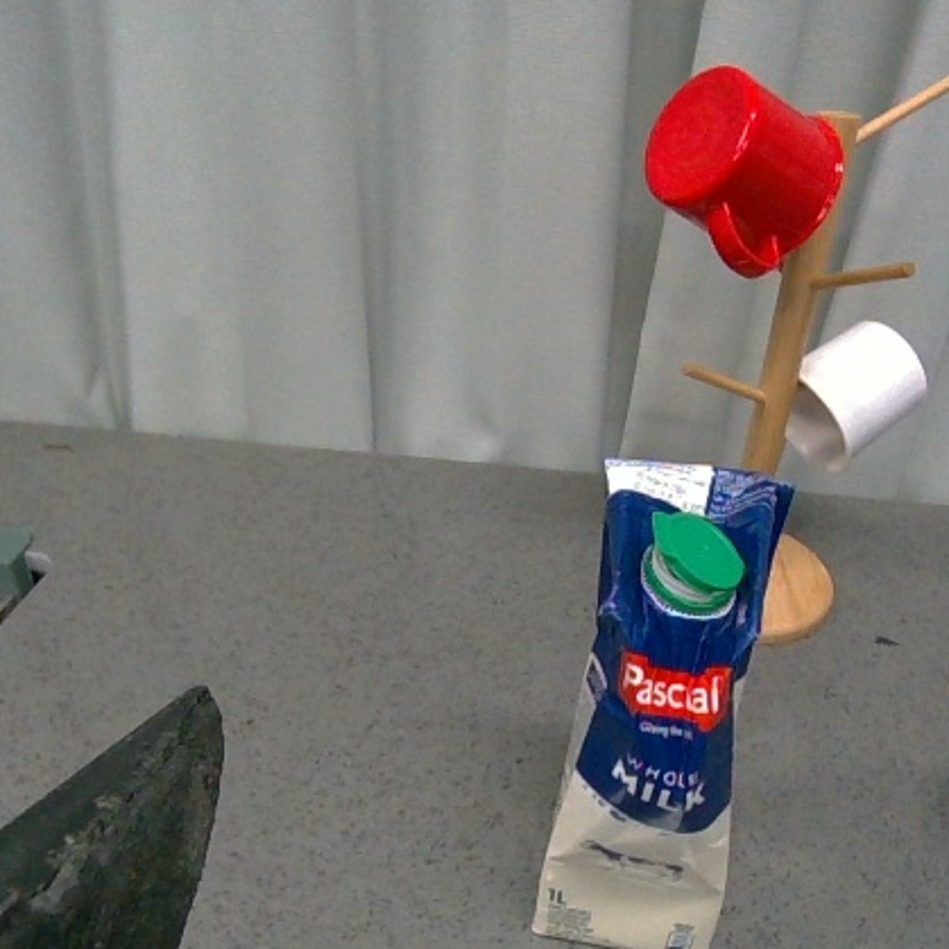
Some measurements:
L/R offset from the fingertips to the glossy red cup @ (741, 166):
Right: 9.3 centimetres.
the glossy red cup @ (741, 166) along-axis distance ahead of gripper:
35.0 centimetres.
